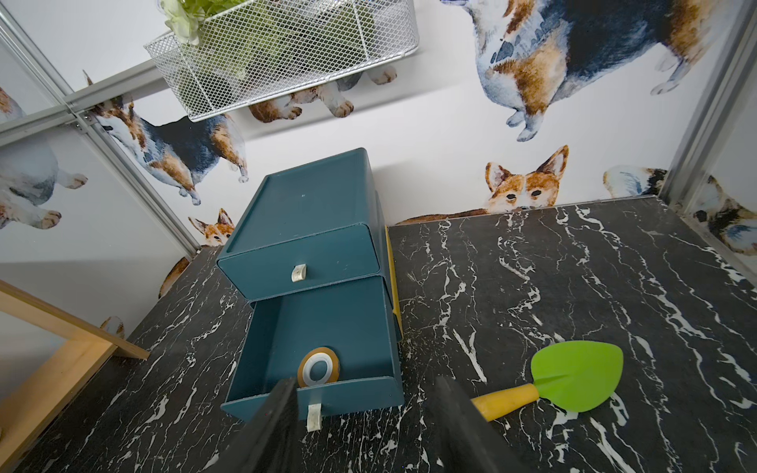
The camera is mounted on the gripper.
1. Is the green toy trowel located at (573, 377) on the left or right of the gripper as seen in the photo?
With respect to the fingers, the green toy trowel located at (573, 377) is located on the right.
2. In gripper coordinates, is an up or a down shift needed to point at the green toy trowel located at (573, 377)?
To aim directly at the green toy trowel located at (573, 377), the end effector must shift, in its own frame, down.
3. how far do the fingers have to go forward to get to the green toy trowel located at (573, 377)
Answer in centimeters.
Ignoring sideways offset, the green toy trowel located at (573, 377) is ahead of the fingertips along the approach axis by 15.5 centimeters.
